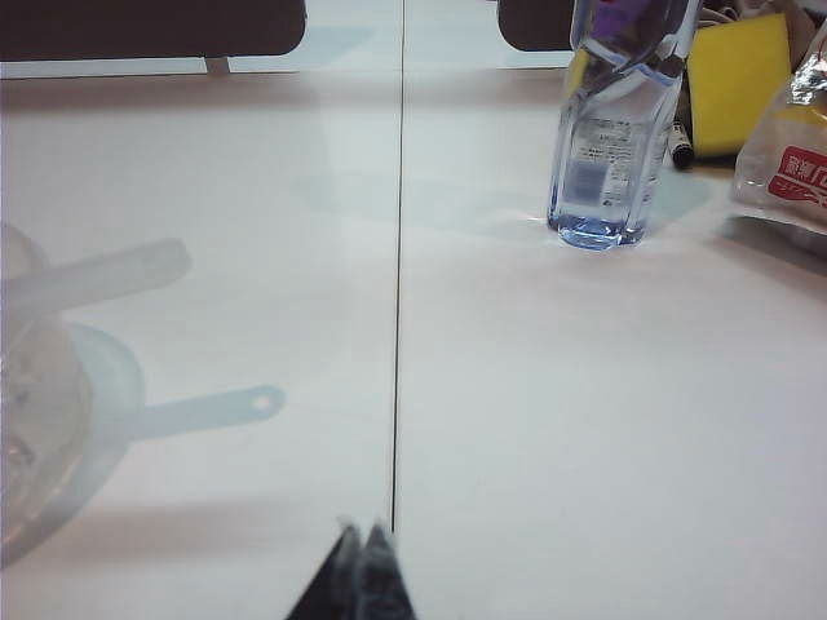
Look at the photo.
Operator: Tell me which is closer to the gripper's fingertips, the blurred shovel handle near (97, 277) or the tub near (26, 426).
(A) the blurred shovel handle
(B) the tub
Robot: (B)
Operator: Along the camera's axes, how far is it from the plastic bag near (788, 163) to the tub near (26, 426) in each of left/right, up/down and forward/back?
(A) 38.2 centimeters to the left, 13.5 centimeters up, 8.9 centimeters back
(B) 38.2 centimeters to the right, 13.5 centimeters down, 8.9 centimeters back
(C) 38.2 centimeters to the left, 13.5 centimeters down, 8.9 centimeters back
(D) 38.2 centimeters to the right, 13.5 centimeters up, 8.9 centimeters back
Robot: (C)
